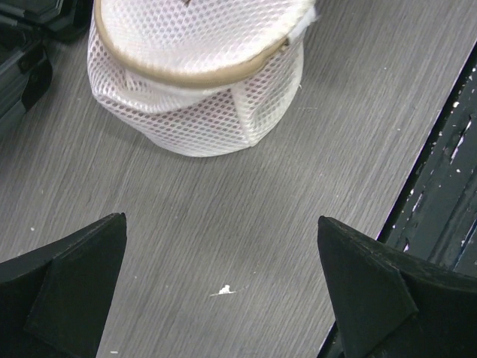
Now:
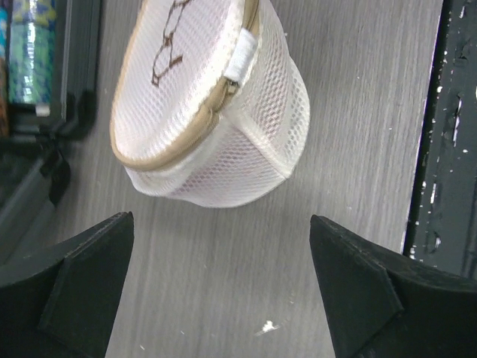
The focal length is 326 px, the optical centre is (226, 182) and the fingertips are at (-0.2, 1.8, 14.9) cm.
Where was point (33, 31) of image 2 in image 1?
out of view
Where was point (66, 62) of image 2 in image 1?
out of view
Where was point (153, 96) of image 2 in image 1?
[176, 11]
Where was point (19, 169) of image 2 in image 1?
out of view
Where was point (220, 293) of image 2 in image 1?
[185, 247]
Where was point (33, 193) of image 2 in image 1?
[4, 88]
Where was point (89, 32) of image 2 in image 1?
out of view
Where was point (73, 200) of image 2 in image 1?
[44, 110]
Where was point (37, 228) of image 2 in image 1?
[1, 130]
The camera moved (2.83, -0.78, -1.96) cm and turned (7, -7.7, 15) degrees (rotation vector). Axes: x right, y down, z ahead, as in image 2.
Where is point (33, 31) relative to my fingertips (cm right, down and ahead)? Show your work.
Same point in image 1: out of view, so can't triangulate
Depth ≈ 28.1 cm
Right of the camera ≈ -16.8 cm
Down from the camera ≈ -13.2 cm
Offset = (right, down, depth) - fingertips = (-16.8, -13.2, 28.1) - (-0.2, 1.8, 14.9) = (-16.6, -15.0, 13.2) cm
Would the fingertips close on that exact spot? no
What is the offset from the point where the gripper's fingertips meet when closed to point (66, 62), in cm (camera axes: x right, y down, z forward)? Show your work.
Same point in image 1: out of view, so can't triangulate
Depth ≈ 28.8 cm
Right of the camera = (x - centre x) * depth / focal length = (66 - 226) * 28.8 / 326 = -14.1 cm
Down from the camera = (y - centre y) * depth / focal length = (62 - 182) * 28.8 / 326 = -10.6 cm
Offset = (right, down, depth) - fingertips = (-14.1, -10.6, 28.8) - (-0.2, 1.8, 14.9) = (-13.9, -12.4, 13.9) cm
Would the fingertips close on that exact spot? no
